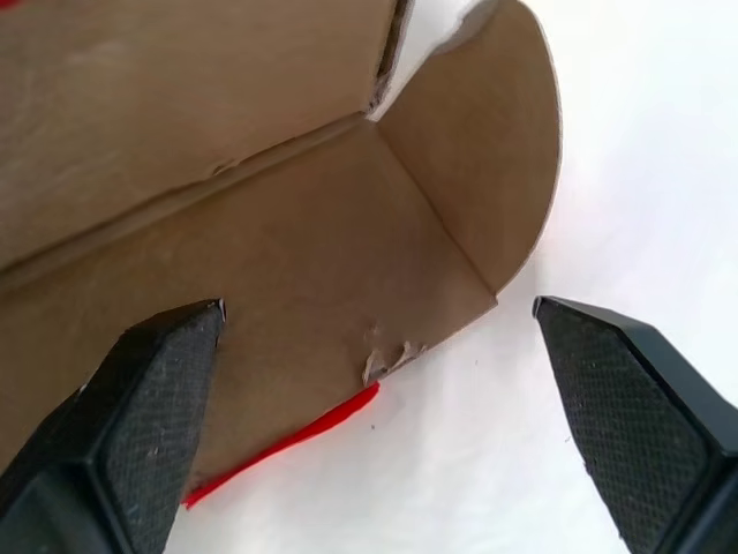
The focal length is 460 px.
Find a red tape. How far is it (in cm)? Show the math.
Position in the image: (341, 412)
Endpoints: (185, 505), (378, 390)
Size in pixels = √((378 − 185)² + (505 − 390)²) = 225 px
Physical size ≈ 4.8 cm
Distance = focal length × physical size / size in pixels = 460 × 4.8 / 225 = 9.8 cm
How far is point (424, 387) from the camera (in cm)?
11.2
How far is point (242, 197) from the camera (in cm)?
11.6
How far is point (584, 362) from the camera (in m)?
0.083
